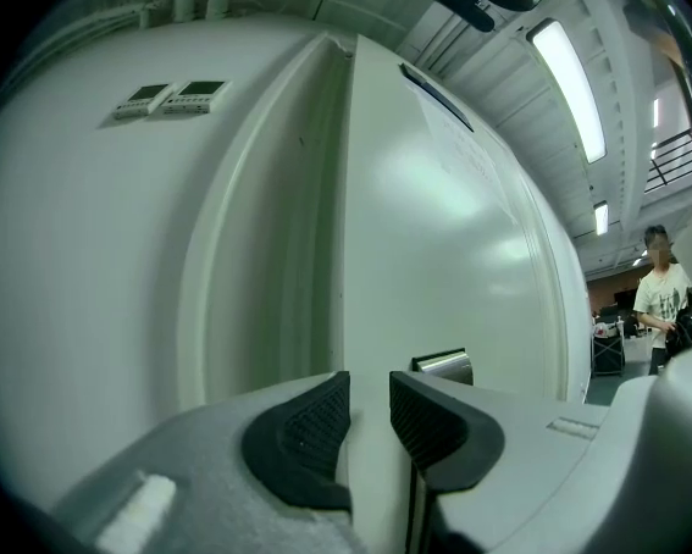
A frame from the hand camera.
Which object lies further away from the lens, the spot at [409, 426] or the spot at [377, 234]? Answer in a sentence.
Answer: That's the spot at [377, 234].
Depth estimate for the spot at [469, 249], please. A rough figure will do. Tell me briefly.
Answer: Roughly 20 centimetres from the viewpoint.
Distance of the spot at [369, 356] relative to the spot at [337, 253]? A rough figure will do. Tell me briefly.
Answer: 7 centimetres or so.
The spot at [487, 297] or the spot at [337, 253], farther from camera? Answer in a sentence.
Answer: The spot at [487, 297] is more distant.
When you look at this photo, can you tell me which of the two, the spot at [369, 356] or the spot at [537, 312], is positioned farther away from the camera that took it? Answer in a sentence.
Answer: The spot at [537, 312] is further.
